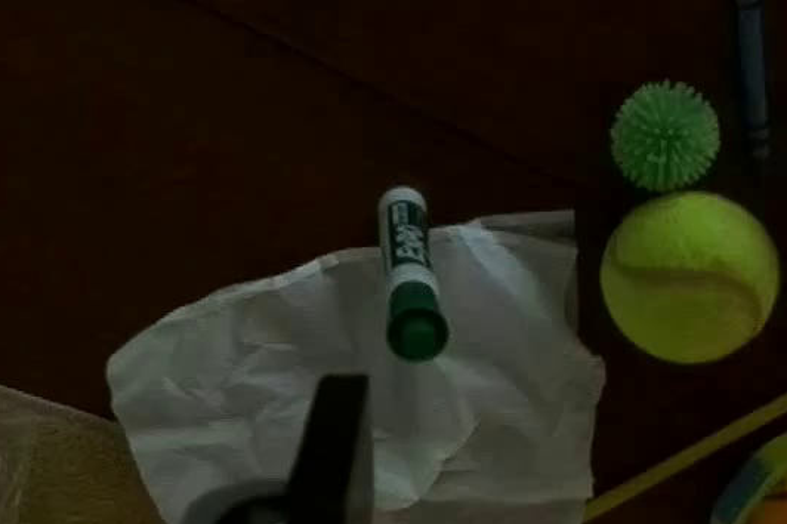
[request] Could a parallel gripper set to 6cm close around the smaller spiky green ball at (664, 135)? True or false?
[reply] true
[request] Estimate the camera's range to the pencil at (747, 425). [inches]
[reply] 18.4
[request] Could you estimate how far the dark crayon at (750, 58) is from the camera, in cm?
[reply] 40.2
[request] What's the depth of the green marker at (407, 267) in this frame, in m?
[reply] 0.340
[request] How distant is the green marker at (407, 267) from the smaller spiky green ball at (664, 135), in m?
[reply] 0.114
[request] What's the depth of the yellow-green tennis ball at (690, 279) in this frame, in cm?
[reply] 37.7
